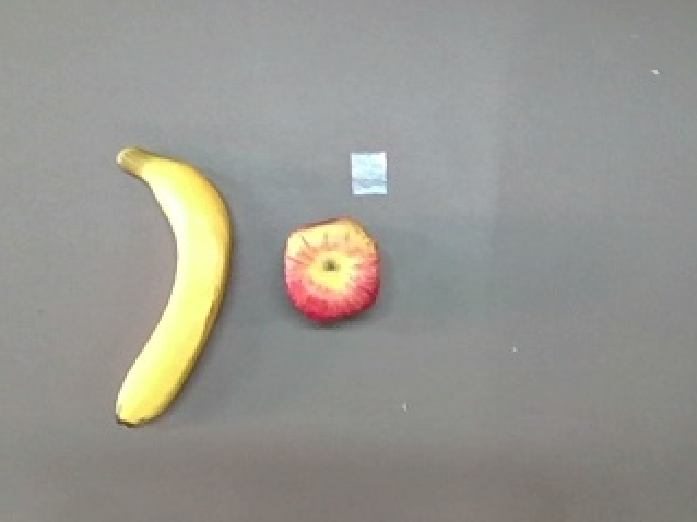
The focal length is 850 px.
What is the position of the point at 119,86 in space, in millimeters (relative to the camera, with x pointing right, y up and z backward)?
(-159, 120, -604)

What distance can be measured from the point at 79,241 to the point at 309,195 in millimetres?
164

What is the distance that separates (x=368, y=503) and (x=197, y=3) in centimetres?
37.2

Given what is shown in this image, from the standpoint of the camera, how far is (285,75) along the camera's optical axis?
0.605m

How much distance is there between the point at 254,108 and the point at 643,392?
0.344 m

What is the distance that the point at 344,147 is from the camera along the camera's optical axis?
60.5 cm

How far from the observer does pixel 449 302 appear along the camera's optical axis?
60.4 cm

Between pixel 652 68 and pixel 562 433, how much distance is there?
0.267 metres

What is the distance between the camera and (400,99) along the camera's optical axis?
605 millimetres

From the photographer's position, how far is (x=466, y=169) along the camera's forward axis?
60.5 cm

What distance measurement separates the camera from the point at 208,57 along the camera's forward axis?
60.5 centimetres

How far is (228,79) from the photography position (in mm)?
605

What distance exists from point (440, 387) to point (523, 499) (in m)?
0.103

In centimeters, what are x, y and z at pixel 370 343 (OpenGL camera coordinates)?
(1.6, -6.0, -60.3)

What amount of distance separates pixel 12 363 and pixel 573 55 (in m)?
0.453

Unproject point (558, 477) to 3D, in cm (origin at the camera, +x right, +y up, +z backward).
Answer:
(15.3, -15.8, -60.3)

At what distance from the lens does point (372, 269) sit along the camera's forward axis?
0.549 meters

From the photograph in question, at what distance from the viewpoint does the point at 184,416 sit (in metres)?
0.602
